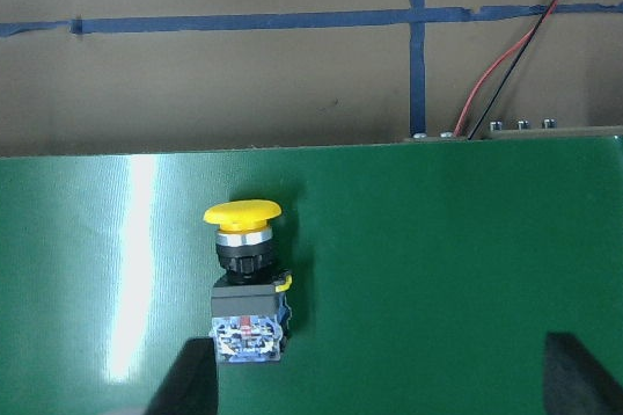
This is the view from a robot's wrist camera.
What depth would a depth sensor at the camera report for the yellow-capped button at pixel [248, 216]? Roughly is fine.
About 0.27 metres.
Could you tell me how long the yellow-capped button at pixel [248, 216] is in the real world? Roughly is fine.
Roughly 0.04 metres at its longest.
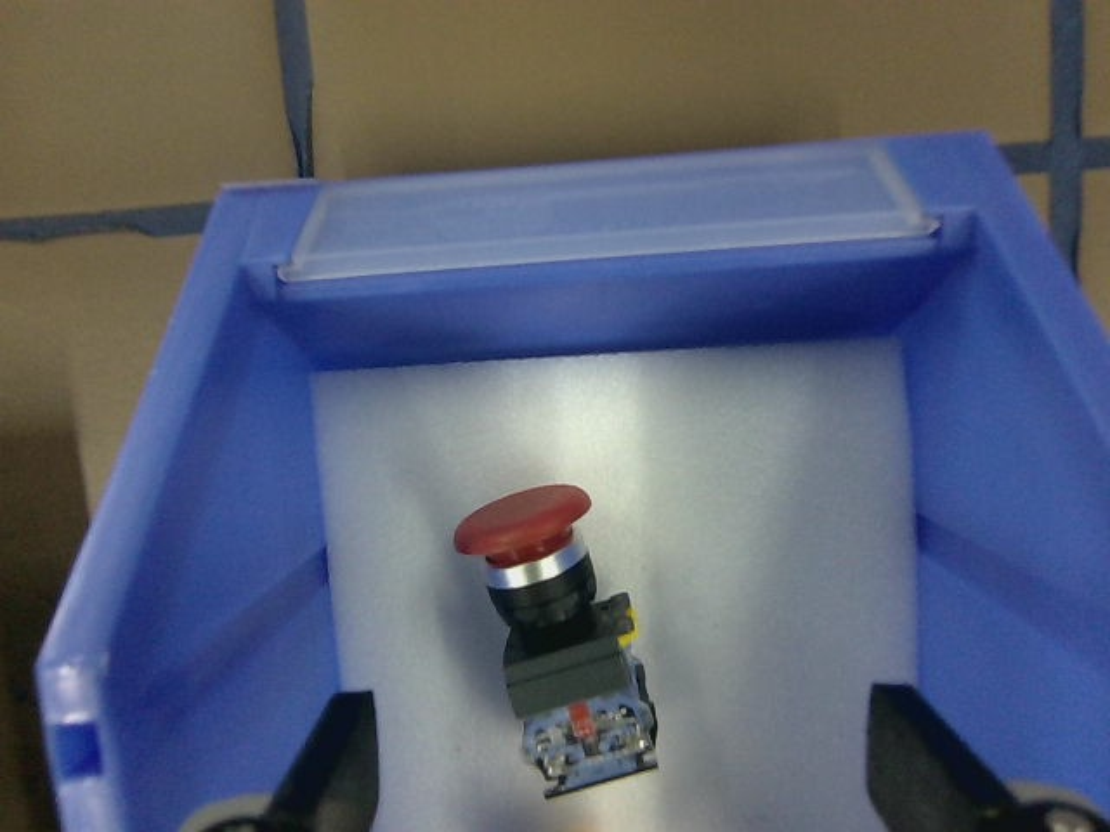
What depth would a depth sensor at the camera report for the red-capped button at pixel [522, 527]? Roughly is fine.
About 0.21 metres.
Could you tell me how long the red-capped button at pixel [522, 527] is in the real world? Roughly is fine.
Roughly 0.04 metres at its longest.
